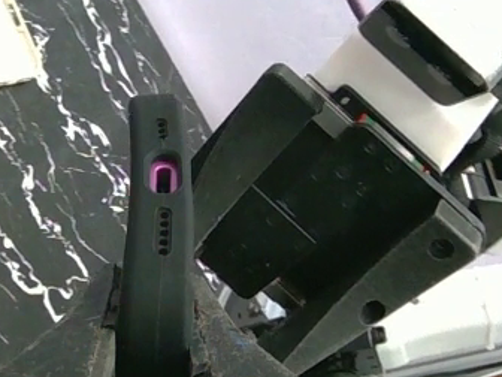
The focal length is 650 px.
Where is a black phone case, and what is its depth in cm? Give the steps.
Position in the image: (154, 314)
Opposite edges: (118, 320), (191, 320)
Apparent size = 191 − 118 = 73 px
Physical size ≈ 1.2 cm
Distance = focal length × physical size ÷ apparent size = 650 × 1.2 ÷ 73 = 10.7 cm
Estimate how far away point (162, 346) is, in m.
0.10
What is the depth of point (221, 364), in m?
0.09
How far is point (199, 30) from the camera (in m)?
0.76
